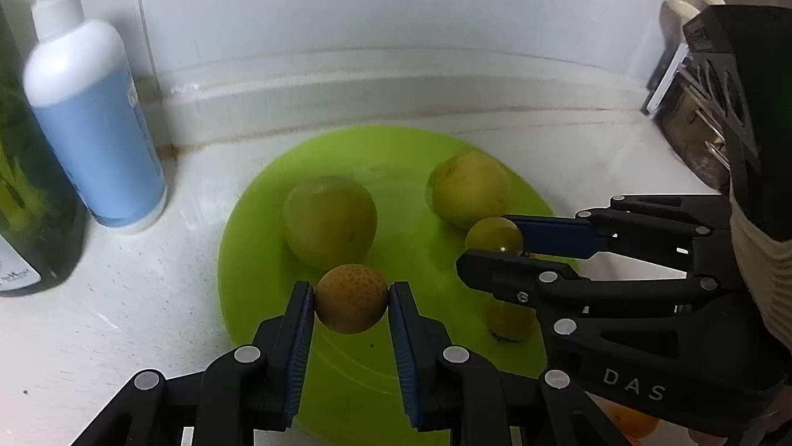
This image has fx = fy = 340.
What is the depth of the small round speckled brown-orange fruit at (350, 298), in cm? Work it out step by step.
Physical size ≈ 2.5 cm
Edge pixels: (350, 264), (352, 334)
Size in pixels = √((352 - 350)² + (334 - 264)²) = 70 px
Distance from the camera = focal length · physical size / size in pixels = 340 · 2.5 / 70 = 12.1 cm
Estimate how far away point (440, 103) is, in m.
0.30
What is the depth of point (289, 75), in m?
0.24
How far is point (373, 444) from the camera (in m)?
0.12
